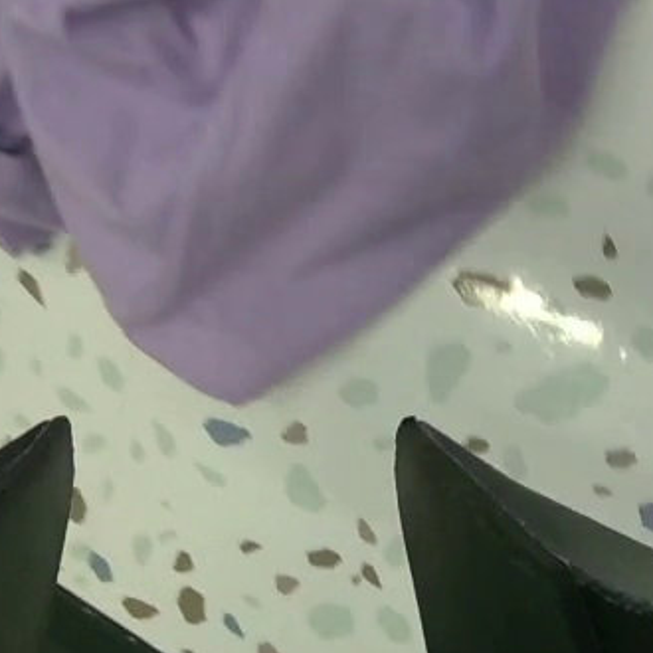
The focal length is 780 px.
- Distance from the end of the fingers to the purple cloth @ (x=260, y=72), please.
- The gap from the gripper tips to the purple cloth @ (x=260, y=72) is around 4.7 inches.
